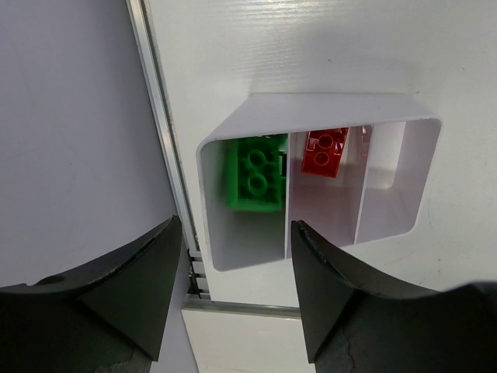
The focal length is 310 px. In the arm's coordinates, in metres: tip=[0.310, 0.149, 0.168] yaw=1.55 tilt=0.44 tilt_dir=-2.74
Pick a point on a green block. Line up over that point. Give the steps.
Green block: pixel (256, 186)
Going straight down, the gripper lands at: (261, 163)
Gap right in the image ≈ -0.004 m
Gap up in the image ≈ -0.018 m
Image right, in the arm's axes = (cos(yaw), sin(yaw)) = (cos(1.55), sin(1.55)) = (0.021, 1.000)
Image up, in the arm's axes = (-sin(yaw), cos(yaw)) = (-1.000, 0.021)
Move = gap right × image right + gap up × image up = -0.004 × (0.021, 1.000) + (-0.018) × (-1.000, 0.021) = (0.018, -0.004) m
New position = tip + move = (0.310, 0.149) + (0.018, -0.004) = (0.328, 0.145) m
Length of the move = √(0.018² + (-0.004)²) = 0.018 m
Lined up before moving (within 0.02 m)? 0.018 < 0.02, so yes
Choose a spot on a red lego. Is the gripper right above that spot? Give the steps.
Red lego: pixel (324, 145)
Going straight down, the gripper lands at: (261, 163)
Gap right in the image ≈ 0.046 m
Gap up in the image ≈ -0.003 m
Image right, in the arm's axes = (cos(yaw), sin(yaw)) = (cos(1.55), sin(1.55)) = (0.021, 1.000)
Image up, in the arm's axes = (-sin(yaw), cos(yaw)) = (-1.000, 0.021)
Move = gap right × image right + gap up × image up = 0.046 × (0.021, 1.000) + (-0.003) × (-1.000, 0.021) = (0.004, 0.046) m
New position = tip + move = (0.310, 0.149) + (0.004, 0.046) = (0.314, 0.195) m
Length of the move = √(0.004² + 0.046²) = 0.046 m
Lined up (within 0.02 m)? 0.046 ≥ 0.02, so no
